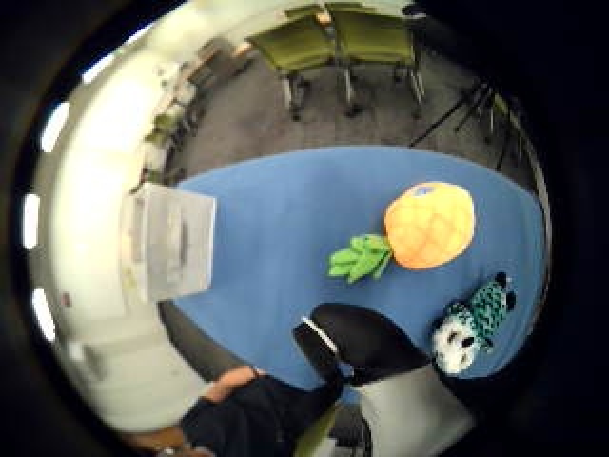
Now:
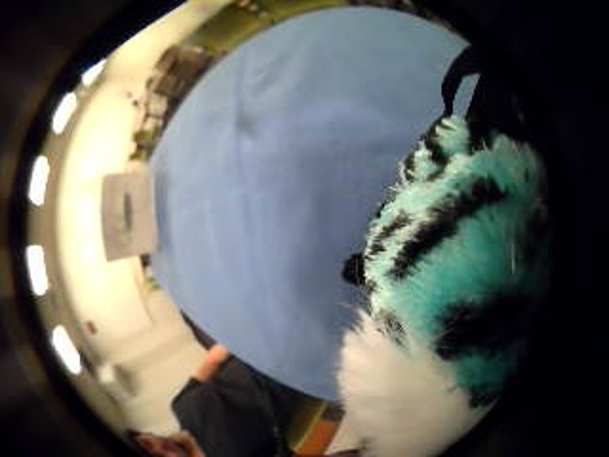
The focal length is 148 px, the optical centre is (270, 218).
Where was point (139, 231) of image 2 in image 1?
[192, 268]
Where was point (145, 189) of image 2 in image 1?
[205, 220]
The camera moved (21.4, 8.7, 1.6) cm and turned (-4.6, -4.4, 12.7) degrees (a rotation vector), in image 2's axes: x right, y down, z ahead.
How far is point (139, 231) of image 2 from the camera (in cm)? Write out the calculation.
Match in image 1: (192, 268)
Lens distortion: too large to triangulate
Depth by eye: about 29.8 cm
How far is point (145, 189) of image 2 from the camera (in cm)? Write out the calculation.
Match in image 1: (205, 220)
Lens distortion: too large to triangulate
Depth by eye: about 31.7 cm
